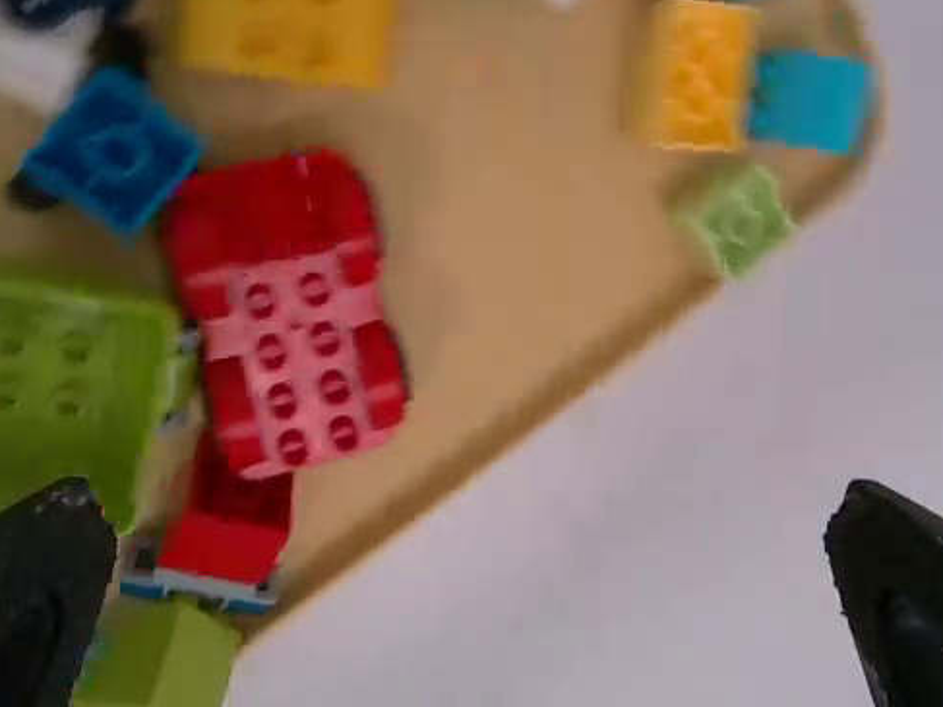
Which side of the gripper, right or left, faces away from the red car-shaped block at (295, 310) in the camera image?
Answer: right
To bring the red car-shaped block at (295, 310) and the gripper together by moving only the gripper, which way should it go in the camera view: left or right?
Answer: left
